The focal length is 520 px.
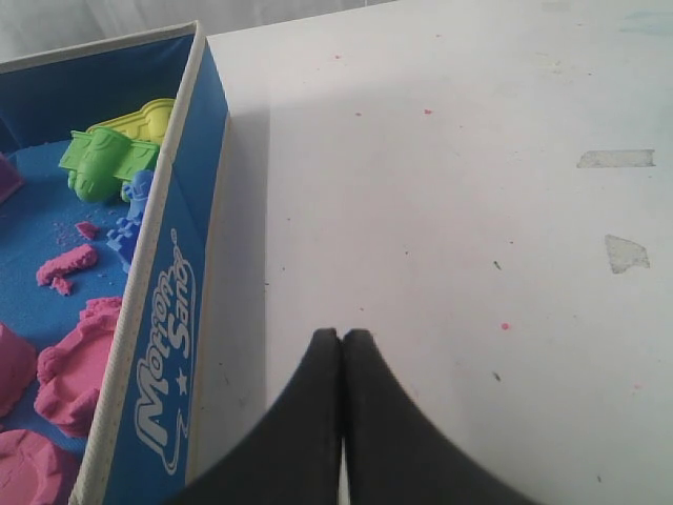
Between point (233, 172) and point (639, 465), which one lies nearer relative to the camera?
point (639, 465)

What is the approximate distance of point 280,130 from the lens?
1.548ft

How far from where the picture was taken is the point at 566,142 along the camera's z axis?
0.399 m

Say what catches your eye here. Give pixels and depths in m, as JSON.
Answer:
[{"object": "blue sand box", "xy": [169, 305], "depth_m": 0.285}]

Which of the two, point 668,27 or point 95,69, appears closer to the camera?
point 95,69

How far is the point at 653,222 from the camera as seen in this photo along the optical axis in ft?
1.071

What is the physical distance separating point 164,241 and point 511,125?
0.958 ft

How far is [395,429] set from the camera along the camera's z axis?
0.076m

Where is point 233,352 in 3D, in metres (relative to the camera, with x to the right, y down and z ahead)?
(-0.058, 0.071, 0.298)

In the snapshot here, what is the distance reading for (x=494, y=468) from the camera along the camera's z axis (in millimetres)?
233

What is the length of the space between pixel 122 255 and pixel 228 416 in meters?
0.146

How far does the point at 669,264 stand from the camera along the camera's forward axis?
0.301 m

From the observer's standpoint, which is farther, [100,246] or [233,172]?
[233,172]

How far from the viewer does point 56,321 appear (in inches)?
13.38

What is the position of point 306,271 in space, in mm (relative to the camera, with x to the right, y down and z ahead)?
(-19, 28, 336)

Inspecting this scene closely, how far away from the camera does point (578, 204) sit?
347mm

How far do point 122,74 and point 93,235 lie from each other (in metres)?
0.154

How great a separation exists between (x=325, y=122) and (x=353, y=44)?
167 mm
